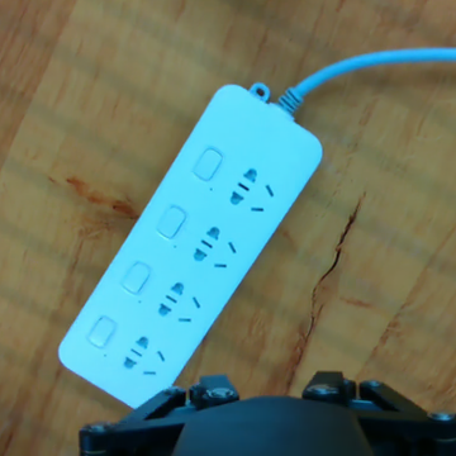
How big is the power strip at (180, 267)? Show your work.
Real span ~ 21.0 cm
Endpoints: (104, 389), (280, 108)
Apparent span = sqrt((280 - 104)**2 + (389 - 108)**2) = 332 px
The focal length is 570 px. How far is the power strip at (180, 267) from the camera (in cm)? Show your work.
Distance from the camera = focal length * real span / apparent span = 570 * 21.0 / 332 = 36.1 cm
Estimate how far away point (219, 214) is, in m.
0.350
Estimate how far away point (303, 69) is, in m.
0.360
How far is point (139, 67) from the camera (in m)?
0.363
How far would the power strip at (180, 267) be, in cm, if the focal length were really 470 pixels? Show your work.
Distance from the camera = focal length * real span / apparent span = 470 * 21.0 / 332 = 29.7 cm
